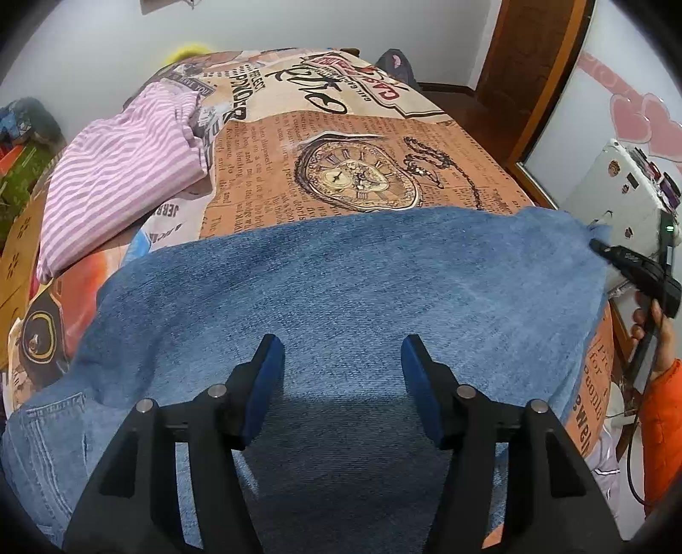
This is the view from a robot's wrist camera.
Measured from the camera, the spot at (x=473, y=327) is 12.6 cm away.
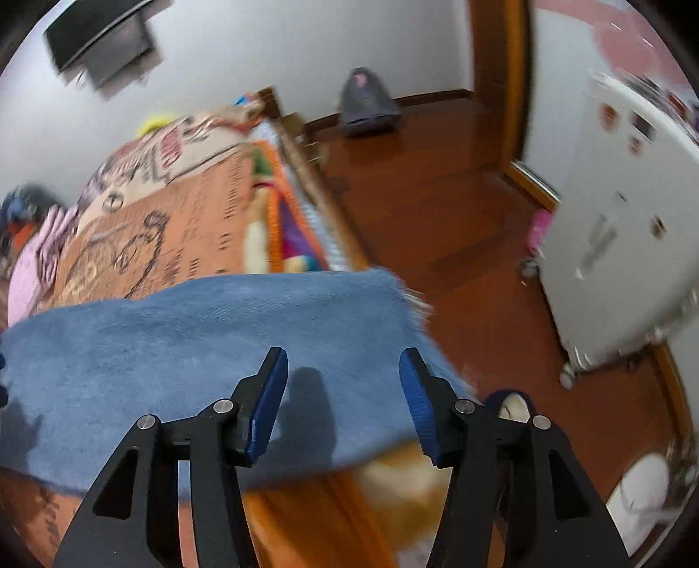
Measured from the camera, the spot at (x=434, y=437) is 6.8 cm away.
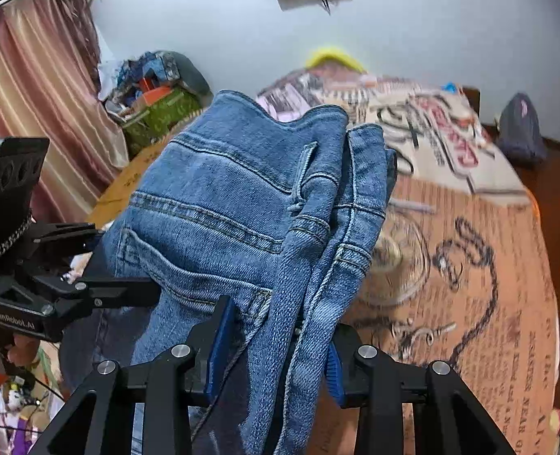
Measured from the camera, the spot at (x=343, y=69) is 67.6 cm away.
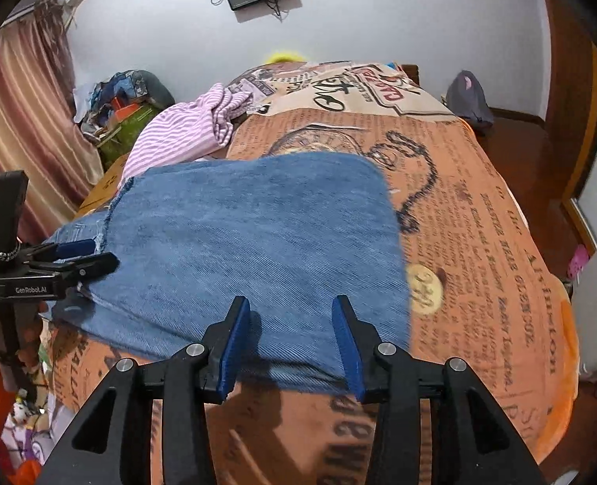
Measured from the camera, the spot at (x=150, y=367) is 6.6 cm away.
